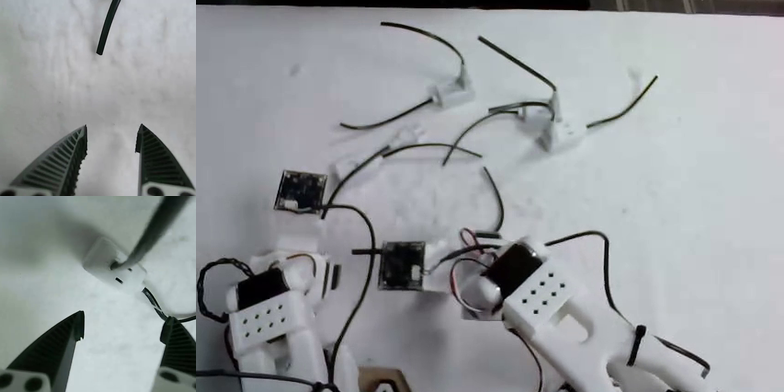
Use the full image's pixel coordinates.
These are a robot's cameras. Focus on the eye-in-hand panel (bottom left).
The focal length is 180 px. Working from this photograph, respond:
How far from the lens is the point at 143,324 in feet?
0.631

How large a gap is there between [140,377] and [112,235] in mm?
156

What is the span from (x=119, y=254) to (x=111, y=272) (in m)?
0.017

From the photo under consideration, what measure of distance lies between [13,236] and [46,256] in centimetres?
2.9

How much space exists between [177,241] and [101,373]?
15.2cm

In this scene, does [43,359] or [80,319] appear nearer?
[43,359]

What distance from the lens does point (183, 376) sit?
0.077 meters

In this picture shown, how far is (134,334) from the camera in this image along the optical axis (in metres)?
0.194

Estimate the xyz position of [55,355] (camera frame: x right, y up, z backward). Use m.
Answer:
(-0.021, -0.030, -0.090)

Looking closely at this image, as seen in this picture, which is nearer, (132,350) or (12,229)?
(12,229)

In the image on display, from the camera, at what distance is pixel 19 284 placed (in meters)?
0.155

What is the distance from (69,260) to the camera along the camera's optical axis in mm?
158

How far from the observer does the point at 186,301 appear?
0.639 ft

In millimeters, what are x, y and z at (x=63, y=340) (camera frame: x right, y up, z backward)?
(-19, -25, -101)

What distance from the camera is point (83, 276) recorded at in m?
0.164

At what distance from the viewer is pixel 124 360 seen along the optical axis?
7.91 inches

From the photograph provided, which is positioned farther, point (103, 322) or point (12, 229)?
point (103, 322)
